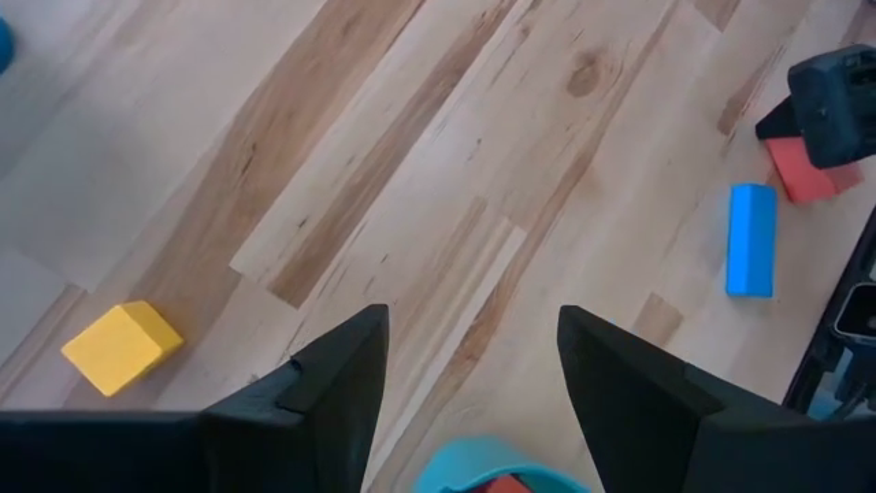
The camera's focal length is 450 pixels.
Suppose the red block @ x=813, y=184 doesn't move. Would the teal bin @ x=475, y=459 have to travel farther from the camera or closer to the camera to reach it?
Farther

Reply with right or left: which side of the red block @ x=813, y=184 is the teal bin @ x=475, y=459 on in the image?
Left

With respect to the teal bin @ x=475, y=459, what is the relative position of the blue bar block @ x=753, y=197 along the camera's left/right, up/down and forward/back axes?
Right by 19.5 cm, up by 14.0 cm and forward by 7.7 cm

